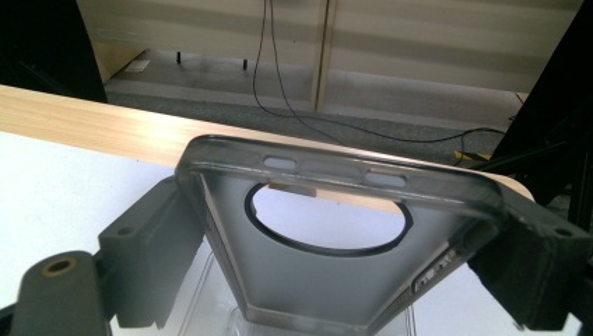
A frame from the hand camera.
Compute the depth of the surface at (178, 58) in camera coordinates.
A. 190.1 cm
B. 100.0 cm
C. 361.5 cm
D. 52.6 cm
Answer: A. 190.1 cm
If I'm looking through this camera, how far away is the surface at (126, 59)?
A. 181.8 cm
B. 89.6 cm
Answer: A. 181.8 cm
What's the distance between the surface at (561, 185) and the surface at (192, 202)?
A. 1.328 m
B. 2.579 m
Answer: A. 1.328 m
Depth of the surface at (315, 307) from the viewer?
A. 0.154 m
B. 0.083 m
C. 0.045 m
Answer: A. 0.154 m
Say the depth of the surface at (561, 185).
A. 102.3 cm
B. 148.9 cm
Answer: A. 102.3 cm
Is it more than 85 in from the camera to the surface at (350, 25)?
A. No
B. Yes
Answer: A. No
